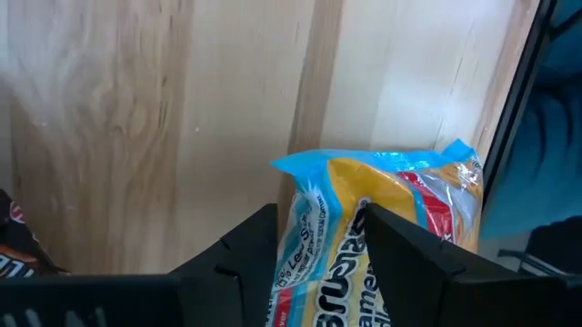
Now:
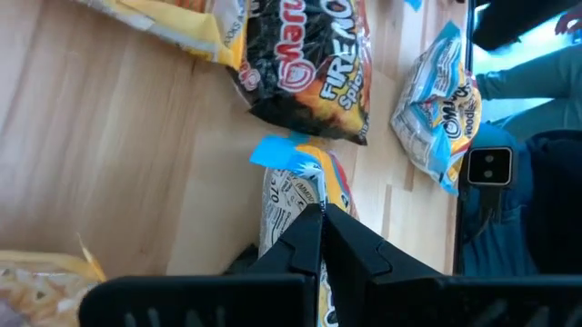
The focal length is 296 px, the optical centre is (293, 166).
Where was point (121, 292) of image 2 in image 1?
on the gripper
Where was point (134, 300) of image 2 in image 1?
on the gripper
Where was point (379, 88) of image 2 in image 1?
out of view
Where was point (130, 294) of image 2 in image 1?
on the gripper
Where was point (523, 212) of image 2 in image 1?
out of view
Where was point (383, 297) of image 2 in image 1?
on the gripper
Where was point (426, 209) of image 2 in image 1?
out of view
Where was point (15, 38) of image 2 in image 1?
out of view
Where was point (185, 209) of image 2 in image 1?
out of view
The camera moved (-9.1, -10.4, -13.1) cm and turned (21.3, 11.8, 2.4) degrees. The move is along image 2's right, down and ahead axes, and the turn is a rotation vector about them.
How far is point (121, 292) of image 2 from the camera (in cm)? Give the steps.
In image 1: it moves with the camera, so can't triangulate
Estimated depth ≈ 3.5 cm
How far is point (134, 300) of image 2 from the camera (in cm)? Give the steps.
In image 1: it moves with the camera, so can't triangulate
Estimated depth ≈ 3.5 cm
